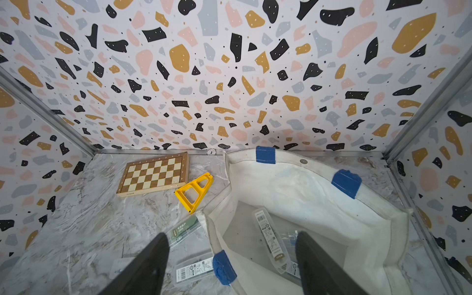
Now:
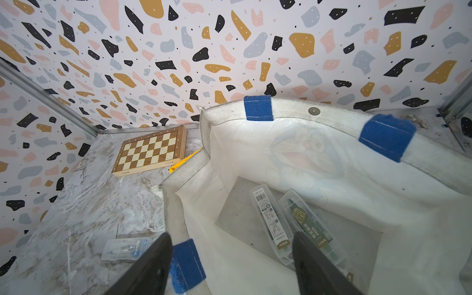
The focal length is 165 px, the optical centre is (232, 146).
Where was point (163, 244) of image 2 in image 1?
on the gripper
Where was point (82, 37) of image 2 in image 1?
[110, 75]
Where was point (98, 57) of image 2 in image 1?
[119, 91]
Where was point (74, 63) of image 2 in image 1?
[94, 93]
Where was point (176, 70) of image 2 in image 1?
[189, 108]
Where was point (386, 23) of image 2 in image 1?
[346, 98]
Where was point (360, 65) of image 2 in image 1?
[331, 120]
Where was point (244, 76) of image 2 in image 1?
[245, 118]
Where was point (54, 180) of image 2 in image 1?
[46, 199]
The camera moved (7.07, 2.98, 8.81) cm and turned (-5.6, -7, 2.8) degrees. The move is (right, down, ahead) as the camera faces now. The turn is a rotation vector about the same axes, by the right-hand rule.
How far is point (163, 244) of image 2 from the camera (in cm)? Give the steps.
Same point in image 1: it moves with the camera, so can't triangulate
Depth by eye ≈ 8.4 cm
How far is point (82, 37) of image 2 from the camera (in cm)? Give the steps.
Same point in image 1: (110, 75)
Lens distortion: small, but non-square pixels can throw off triangulation
Depth by eye ≈ 41.2 cm
